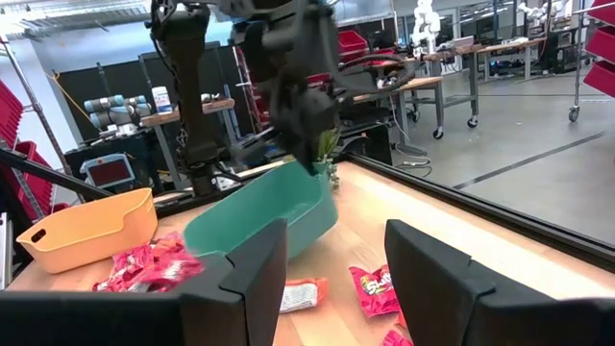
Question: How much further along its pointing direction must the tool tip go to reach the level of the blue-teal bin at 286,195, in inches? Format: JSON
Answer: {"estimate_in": 15}

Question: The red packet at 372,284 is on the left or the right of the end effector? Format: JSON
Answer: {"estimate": "right"}

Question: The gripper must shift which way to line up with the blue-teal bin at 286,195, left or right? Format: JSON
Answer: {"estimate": "left"}

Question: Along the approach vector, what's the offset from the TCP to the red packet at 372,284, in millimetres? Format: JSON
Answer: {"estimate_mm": 178}

